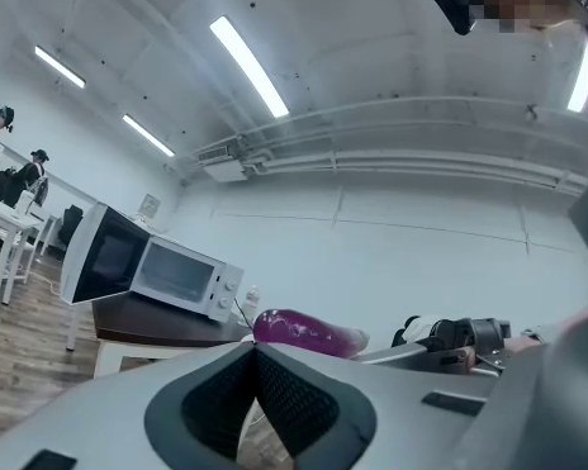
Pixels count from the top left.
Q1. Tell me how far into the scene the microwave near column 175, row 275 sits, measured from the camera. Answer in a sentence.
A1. Looking through the camera, the microwave near column 175, row 275 is about 2.2 feet away.

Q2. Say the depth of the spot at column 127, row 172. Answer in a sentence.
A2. The spot at column 127, row 172 lies at roughly 10.9 feet from the camera.

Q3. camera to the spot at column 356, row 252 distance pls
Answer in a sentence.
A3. Relative to the camera, the spot at column 356, row 252 sits at a depth of 7.8 feet.

